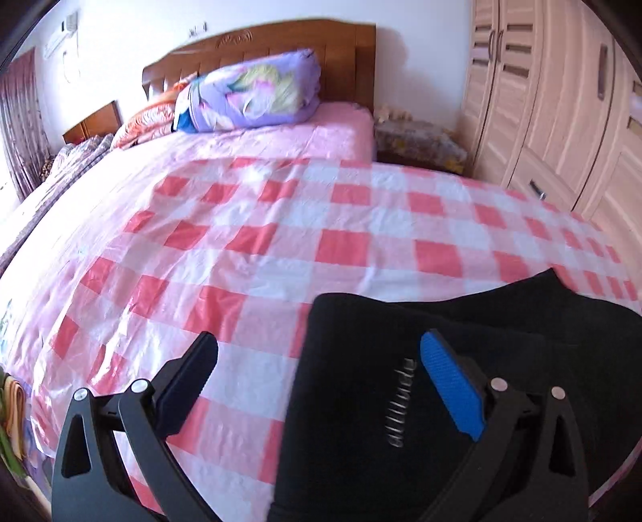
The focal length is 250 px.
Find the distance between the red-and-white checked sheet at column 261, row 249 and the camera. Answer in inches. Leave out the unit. 11.3
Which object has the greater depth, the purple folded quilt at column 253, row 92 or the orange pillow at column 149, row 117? orange pillow
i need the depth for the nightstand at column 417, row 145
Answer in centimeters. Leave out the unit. 120.4
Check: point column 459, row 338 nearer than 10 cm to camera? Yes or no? No
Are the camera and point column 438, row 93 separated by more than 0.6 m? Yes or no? Yes
